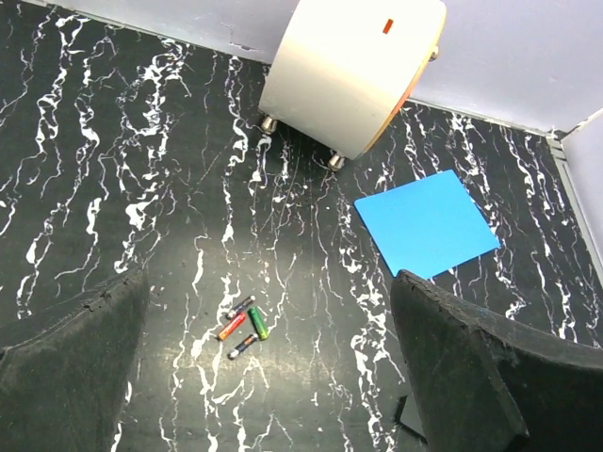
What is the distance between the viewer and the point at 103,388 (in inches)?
4.28

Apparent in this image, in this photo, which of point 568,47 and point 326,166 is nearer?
point 326,166

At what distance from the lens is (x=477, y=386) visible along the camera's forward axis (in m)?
0.09

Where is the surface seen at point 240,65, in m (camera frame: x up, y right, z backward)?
(0.285, -0.108, -0.719)

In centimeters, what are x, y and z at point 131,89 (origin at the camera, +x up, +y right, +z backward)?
(21.0, -26.2, -61.1)

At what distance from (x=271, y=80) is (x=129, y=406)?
1.423 ft

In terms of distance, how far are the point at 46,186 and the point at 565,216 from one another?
0.93 meters

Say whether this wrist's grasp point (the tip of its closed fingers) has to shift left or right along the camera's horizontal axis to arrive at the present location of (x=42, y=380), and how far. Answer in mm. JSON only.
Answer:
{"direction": "left", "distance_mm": 42}

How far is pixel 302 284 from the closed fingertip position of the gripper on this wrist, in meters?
0.43

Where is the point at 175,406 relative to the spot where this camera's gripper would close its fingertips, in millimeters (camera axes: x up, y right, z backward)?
(-183, -129, -295)

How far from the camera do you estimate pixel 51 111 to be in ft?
1.79

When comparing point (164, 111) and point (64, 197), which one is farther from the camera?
point (164, 111)

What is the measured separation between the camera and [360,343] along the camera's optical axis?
56.1 centimetres

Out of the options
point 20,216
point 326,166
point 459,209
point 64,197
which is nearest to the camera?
point 20,216

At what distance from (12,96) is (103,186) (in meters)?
0.19

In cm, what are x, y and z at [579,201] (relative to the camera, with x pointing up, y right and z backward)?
(5.4, 60.7, -92.1)

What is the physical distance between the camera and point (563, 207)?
2.842 ft

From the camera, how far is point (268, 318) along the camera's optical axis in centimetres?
53.0

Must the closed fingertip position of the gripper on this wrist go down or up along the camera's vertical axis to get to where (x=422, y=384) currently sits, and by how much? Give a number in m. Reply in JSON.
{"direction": "down", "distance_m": 0.028}

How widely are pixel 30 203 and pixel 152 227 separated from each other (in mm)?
149

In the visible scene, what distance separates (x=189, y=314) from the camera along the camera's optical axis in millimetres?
495

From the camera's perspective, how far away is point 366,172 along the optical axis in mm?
710

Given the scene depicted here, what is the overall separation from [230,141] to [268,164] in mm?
70

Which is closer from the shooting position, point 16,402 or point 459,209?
point 16,402

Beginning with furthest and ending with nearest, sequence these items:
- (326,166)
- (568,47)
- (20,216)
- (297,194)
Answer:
(568,47)
(326,166)
(297,194)
(20,216)

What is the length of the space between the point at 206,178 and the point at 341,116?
0.690 ft

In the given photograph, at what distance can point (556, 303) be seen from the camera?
0.73 meters
